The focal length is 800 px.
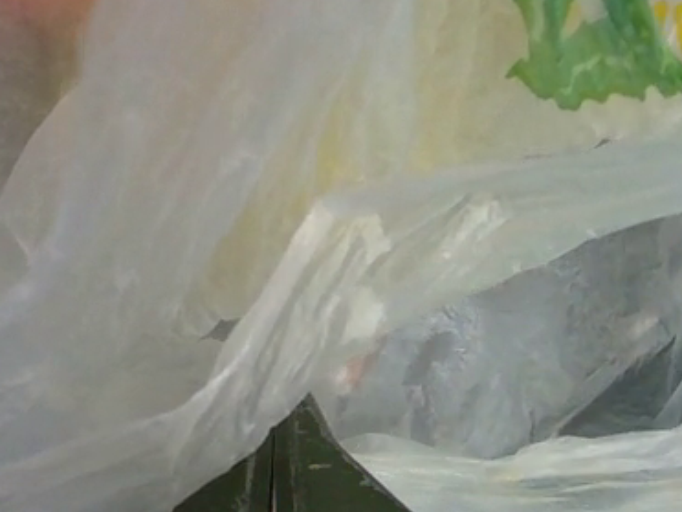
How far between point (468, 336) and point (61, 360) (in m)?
0.12

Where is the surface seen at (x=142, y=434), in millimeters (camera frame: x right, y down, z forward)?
(-33, 30, 129)

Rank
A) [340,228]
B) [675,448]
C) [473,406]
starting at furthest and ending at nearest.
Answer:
[473,406] → [675,448] → [340,228]

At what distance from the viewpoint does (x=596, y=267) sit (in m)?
0.24

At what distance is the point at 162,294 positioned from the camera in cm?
13.6

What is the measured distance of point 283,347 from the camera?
130mm

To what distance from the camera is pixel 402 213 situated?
0.13 metres

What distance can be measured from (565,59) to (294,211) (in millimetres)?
52

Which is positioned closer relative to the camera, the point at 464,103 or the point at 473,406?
the point at 464,103

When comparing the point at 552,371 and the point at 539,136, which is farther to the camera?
the point at 552,371

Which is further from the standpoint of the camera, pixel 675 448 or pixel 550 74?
pixel 675 448

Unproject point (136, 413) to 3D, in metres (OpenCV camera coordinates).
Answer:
(-0.035, 0.027, 0.132)

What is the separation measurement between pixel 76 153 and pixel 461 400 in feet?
0.40

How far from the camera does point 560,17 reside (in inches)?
5.29

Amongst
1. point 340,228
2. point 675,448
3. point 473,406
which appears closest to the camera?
point 340,228

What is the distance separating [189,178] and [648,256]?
0.16 meters

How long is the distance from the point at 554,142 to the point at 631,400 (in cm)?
12.7

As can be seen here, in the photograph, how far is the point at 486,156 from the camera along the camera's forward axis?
0.14 m

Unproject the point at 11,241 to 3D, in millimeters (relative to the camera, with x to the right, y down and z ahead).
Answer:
(-61, -3, 144)

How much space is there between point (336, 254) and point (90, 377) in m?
0.05

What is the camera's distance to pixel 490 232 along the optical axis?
13.5 cm

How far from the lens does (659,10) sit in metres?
0.13

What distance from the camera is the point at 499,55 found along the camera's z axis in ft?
0.45
